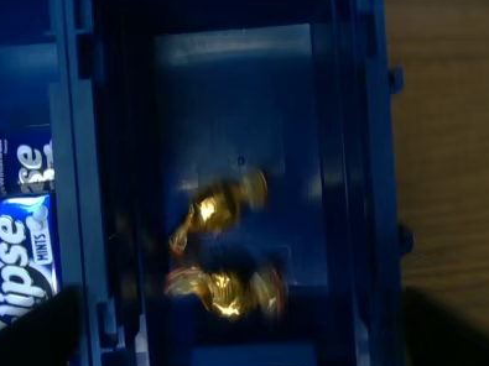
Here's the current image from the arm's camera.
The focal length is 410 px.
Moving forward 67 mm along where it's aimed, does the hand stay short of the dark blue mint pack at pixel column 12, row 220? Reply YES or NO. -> NO.
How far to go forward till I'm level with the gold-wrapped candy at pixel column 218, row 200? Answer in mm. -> Approx. 91 mm.
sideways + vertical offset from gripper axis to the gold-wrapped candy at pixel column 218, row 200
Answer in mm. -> 15 mm left, 36 mm down.
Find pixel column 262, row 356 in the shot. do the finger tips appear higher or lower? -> Higher.
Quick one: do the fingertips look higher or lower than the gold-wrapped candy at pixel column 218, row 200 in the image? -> Lower.
